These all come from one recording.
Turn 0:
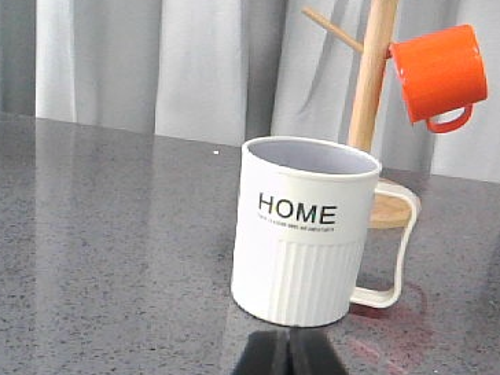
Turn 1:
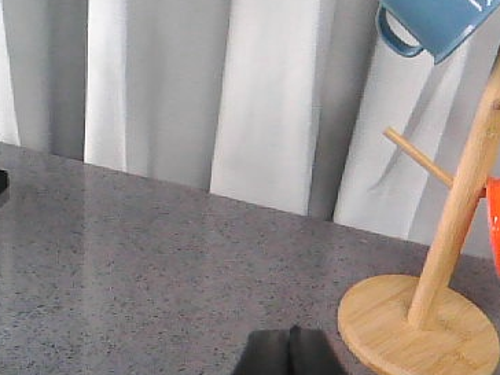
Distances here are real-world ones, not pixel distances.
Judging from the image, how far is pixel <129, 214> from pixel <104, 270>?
About 0.089 m, straight-line.
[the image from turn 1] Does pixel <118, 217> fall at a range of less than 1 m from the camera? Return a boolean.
True
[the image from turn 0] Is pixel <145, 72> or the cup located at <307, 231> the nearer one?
The closer one is the cup located at <307, 231>.
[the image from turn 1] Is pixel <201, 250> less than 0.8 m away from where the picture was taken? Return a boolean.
True
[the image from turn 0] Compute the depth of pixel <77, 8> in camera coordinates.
It's about 0.748 m away.
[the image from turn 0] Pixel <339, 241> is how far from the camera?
About 0.377 m.
